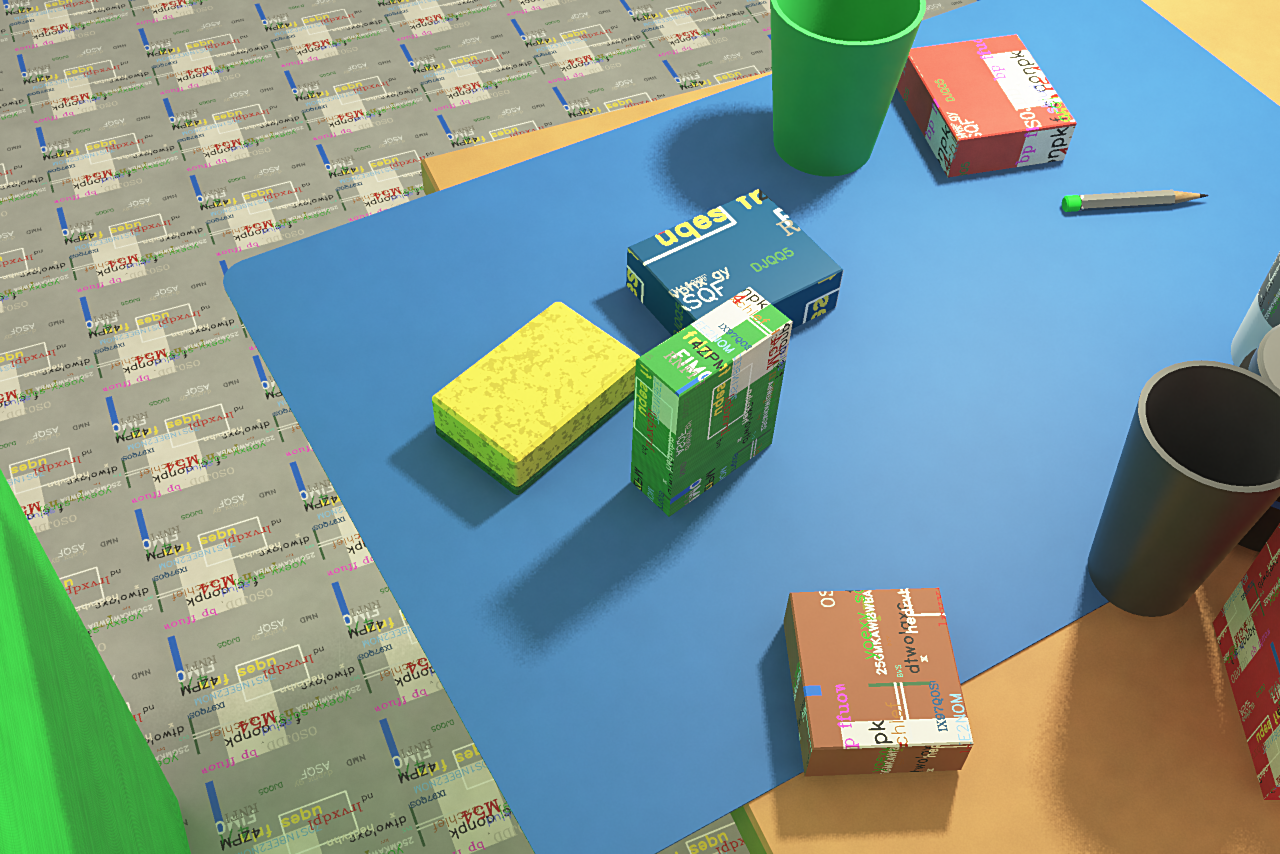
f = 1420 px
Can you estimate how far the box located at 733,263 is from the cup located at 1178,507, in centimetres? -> 27.0 centimeters
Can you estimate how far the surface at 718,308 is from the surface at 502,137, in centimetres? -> 131.9 centimeters
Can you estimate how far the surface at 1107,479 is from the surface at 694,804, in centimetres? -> 27.5 centimeters
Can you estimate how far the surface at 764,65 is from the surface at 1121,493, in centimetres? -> 150.5 centimeters
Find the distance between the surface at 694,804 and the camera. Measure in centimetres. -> 59.7 centimeters
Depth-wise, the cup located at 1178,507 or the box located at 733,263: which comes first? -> the cup
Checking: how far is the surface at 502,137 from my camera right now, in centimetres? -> 190.6 centimeters
